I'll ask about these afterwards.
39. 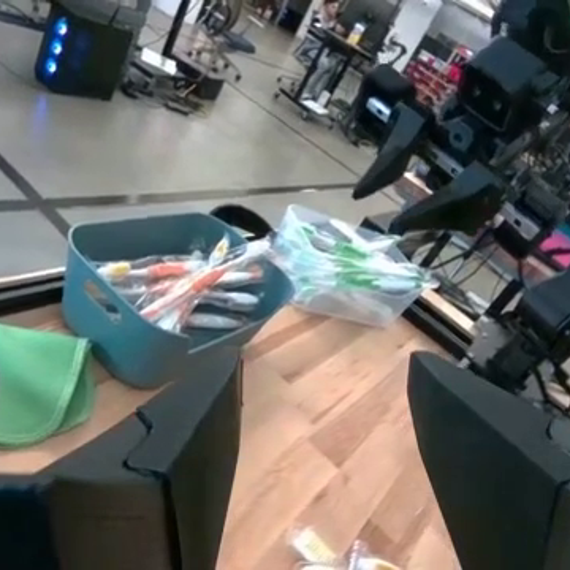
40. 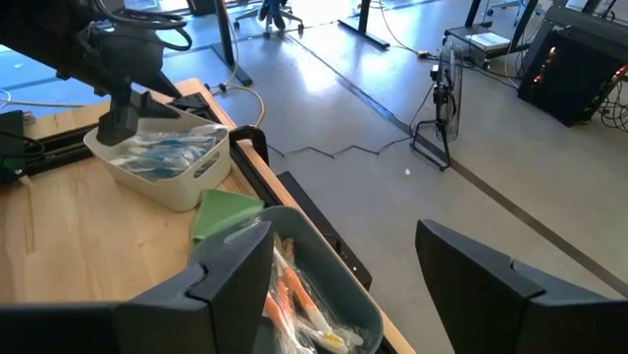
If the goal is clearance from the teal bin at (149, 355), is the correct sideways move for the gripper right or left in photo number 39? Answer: Right.
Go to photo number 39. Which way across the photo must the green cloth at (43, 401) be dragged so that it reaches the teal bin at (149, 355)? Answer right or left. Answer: Right.
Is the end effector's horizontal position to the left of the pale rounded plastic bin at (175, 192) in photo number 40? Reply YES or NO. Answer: NO.
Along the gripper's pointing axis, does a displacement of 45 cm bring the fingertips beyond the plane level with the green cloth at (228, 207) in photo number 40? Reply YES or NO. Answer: YES.
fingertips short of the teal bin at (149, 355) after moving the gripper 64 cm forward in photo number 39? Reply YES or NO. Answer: NO.
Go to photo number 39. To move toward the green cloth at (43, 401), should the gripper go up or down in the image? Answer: Down.
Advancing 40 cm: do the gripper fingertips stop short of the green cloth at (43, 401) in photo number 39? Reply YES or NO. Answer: NO.
